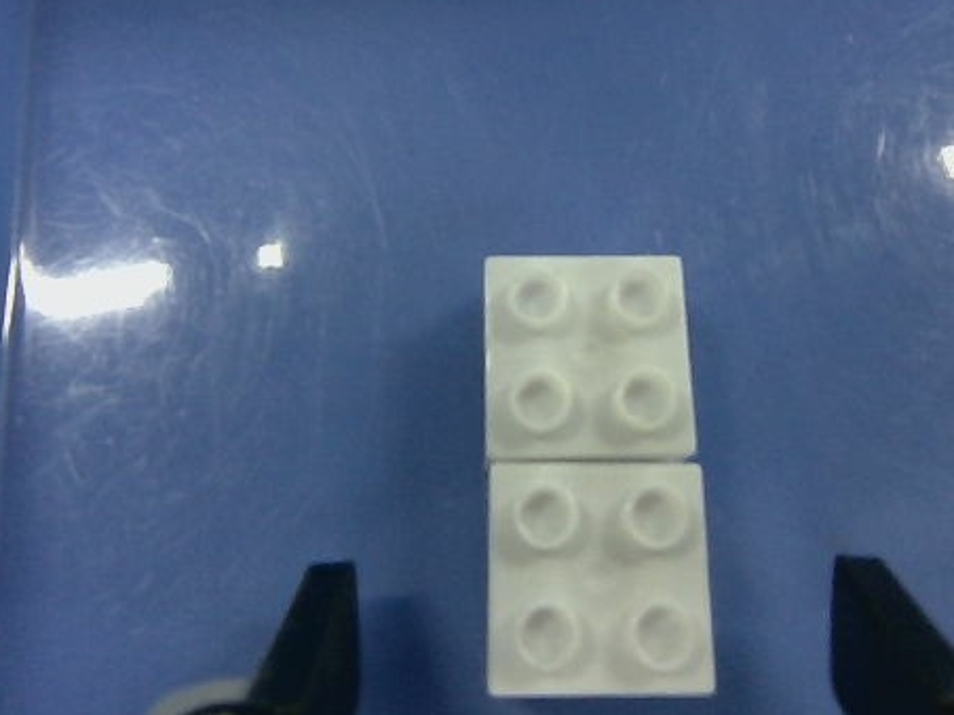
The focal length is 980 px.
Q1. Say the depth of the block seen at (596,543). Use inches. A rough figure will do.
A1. It's about 6 in away.

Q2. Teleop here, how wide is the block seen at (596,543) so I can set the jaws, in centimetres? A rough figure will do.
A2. Best guess: 3 cm.

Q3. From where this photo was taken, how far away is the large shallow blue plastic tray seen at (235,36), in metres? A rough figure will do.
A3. Roughly 0.19 m.

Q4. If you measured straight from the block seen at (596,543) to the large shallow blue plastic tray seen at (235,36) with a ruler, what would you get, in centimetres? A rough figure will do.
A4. Roughly 12 cm in a straight line.

